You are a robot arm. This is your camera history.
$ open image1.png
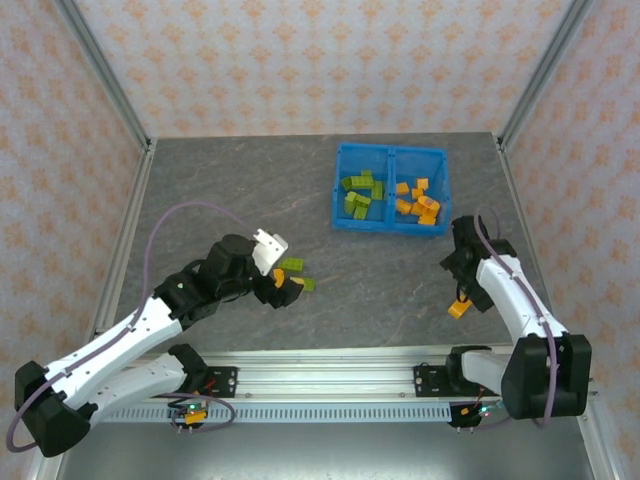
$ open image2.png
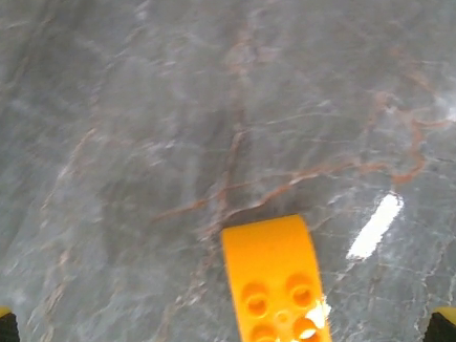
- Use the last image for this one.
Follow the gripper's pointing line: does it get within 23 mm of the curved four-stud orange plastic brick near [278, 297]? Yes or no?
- No.
